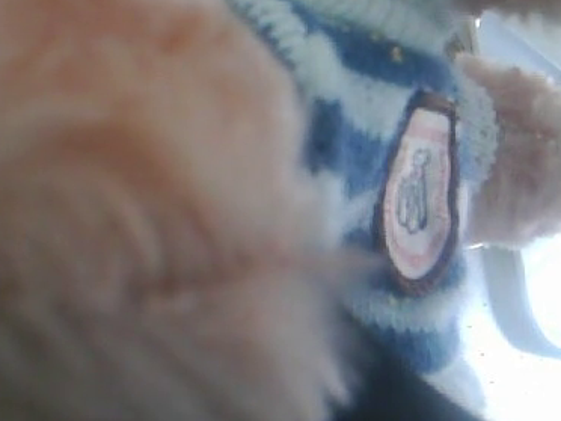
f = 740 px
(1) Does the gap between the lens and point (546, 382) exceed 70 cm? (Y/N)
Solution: N
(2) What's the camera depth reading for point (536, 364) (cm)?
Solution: 51.4 cm
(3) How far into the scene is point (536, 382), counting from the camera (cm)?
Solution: 50.6 cm
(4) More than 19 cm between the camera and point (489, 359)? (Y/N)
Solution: Y
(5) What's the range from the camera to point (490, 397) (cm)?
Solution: 46.0 cm
